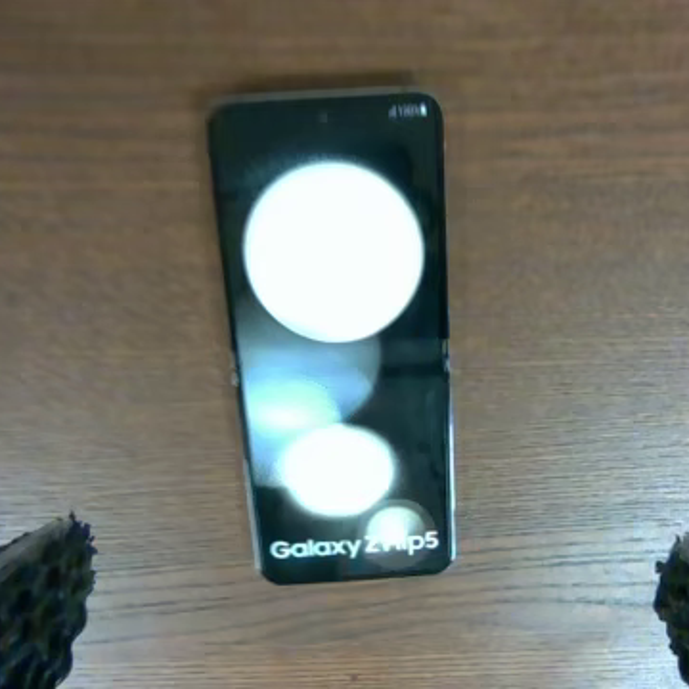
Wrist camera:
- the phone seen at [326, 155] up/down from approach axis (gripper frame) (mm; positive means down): -41
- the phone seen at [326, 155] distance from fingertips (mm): 132
